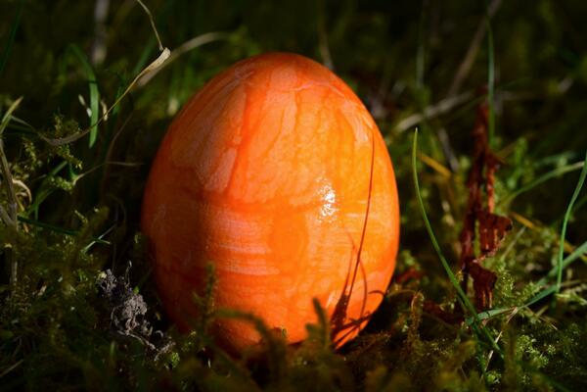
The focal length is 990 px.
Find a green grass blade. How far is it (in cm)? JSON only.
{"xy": [443, 259], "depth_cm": 18.4}
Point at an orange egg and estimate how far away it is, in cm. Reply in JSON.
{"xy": [274, 203], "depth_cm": 17.2}
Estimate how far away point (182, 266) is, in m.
0.178
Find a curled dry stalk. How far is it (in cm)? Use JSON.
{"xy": [481, 215], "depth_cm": 20.5}
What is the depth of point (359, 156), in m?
0.179
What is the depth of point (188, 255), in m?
0.176
